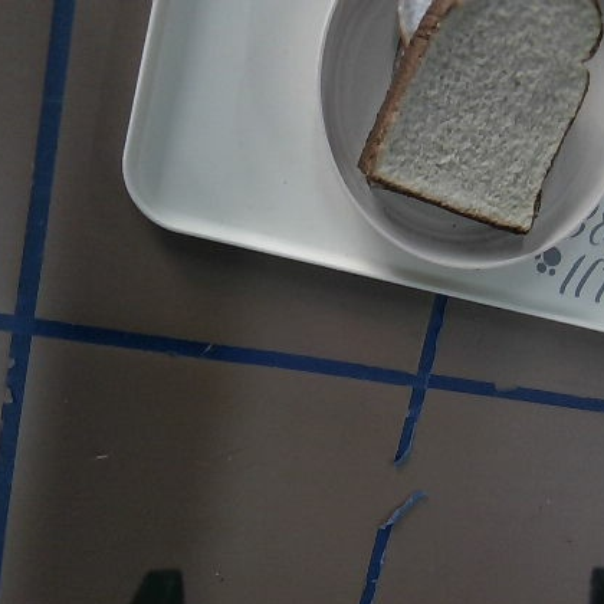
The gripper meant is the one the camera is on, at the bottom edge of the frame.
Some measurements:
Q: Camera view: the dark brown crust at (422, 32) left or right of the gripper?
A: right
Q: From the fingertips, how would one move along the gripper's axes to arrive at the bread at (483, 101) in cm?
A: 6.9 cm to the right / 16.6 cm up / 21.8 cm forward
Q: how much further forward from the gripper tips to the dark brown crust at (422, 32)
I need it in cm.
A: approximately 20.0 cm
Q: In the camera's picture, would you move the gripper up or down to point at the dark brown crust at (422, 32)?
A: up
